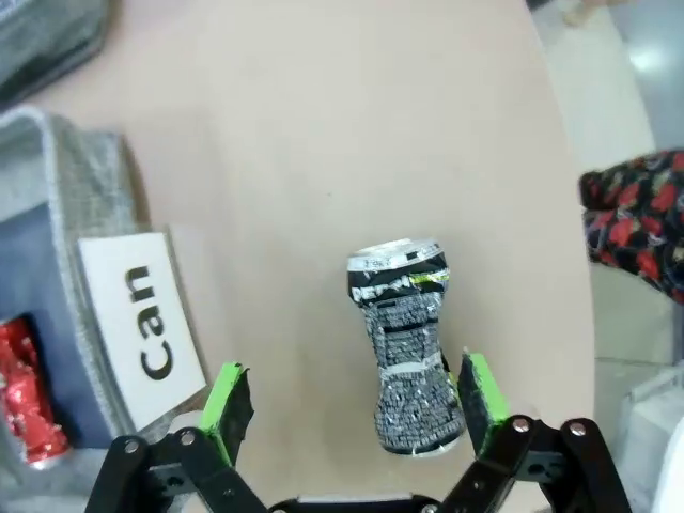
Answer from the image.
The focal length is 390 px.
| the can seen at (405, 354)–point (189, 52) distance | 10 in |
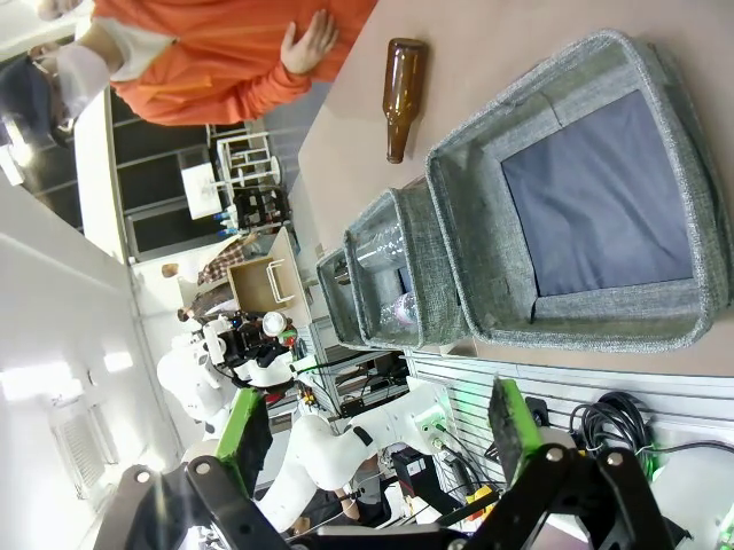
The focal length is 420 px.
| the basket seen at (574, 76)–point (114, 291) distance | 206 in |
